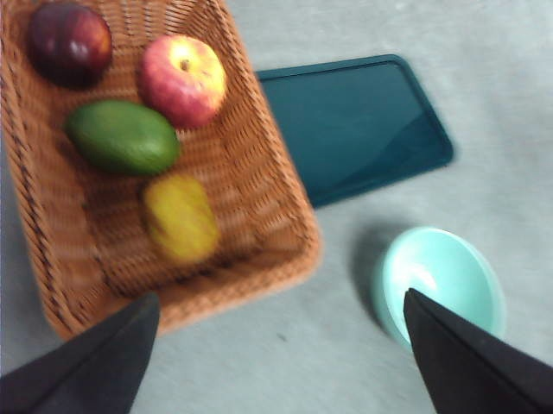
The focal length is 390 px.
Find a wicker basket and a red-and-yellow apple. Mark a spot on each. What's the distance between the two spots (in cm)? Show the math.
Wicker basket: pixel (285, 198), depth ≈ 32.7 cm
Red-and-yellow apple: pixel (183, 79), depth ≈ 31.0 cm
Gap in the image plane ≈ 12.3 cm
Depth gap = 32.7 - 31.0 = 1.7 cm
Total distance = √(gap in the image plane² + depth gap²) = √(12.3² + 1.7²) = 12.4 cm
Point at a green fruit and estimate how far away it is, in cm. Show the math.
Position in the image: (123, 137)
Edges: (120, 172), (123, 100)
Size in pixels = √((123 - 120)² + (172 - 100)²) = 72 px
Actual size ≈ 5.6 cm
Depth = focal length · actual size / size in pixels = 390 · 5.6 / 72 = 30.3 cm
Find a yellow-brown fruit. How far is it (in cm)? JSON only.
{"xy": [180, 218], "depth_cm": 29.0}
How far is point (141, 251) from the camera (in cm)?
31.7
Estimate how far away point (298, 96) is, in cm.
44.1
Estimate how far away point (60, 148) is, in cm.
31.0
